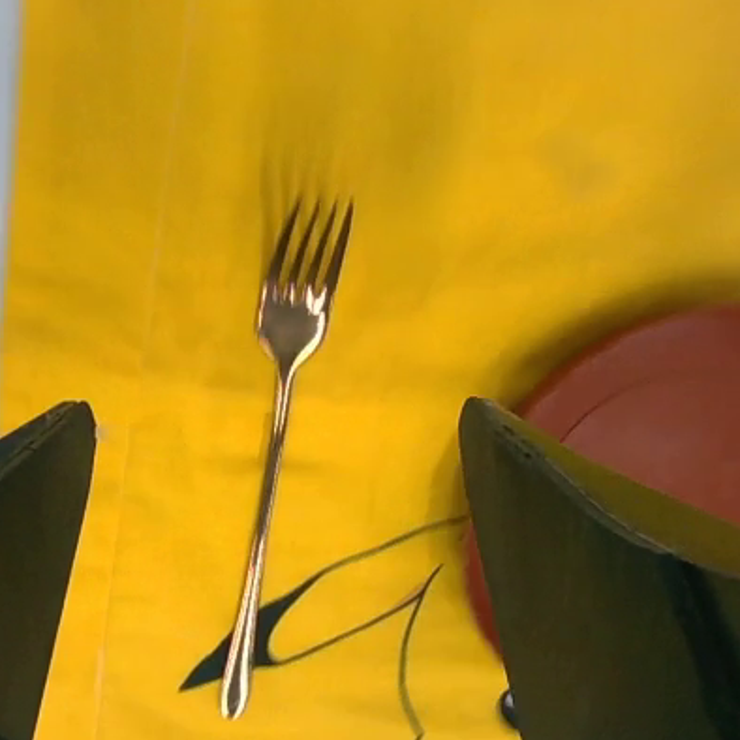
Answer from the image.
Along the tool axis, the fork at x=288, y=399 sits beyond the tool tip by 0.059 m.
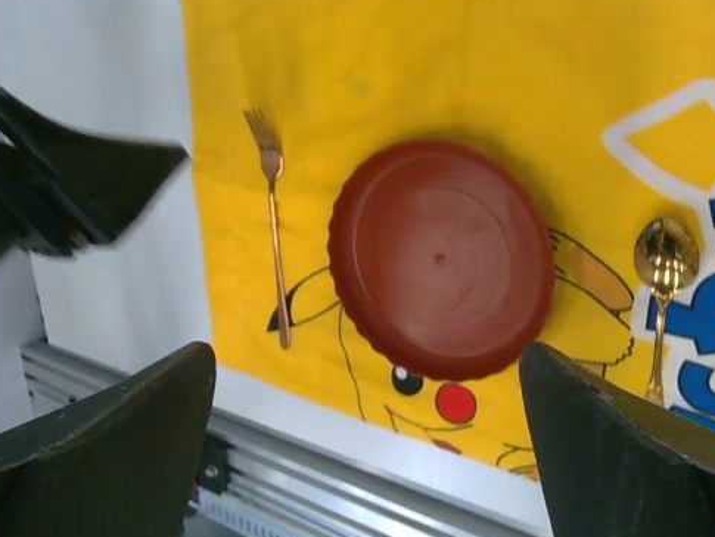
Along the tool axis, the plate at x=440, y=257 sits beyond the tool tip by 0.193 m.
